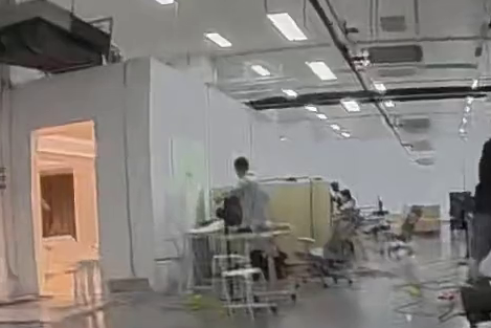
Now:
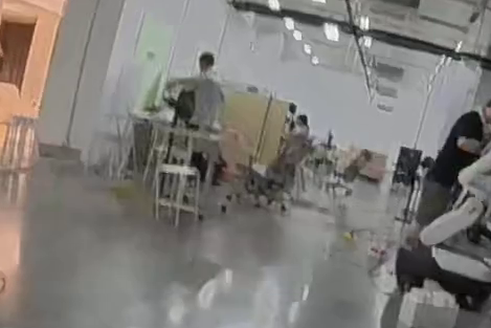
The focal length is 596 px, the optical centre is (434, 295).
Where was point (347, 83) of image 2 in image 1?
[382, 148]
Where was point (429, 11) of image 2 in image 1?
[435, 58]
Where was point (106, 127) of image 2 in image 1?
[165, 251]
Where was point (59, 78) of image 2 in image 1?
[109, 217]
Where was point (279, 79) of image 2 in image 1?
[315, 162]
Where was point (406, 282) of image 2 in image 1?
[475, 318]
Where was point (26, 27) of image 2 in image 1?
[65, 178]
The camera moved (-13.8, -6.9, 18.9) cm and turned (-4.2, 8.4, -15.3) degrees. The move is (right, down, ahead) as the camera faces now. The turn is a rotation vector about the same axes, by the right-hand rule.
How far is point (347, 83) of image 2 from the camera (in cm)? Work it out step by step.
In image 1: (382, 148)
Lens distortion: too large to triangulate
Estimated depth: about 700.2 cm
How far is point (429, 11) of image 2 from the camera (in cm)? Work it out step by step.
In image 1: (435, 58)
Lens distortion: too large to triangulate
Estimated depth: about 740.4 cm
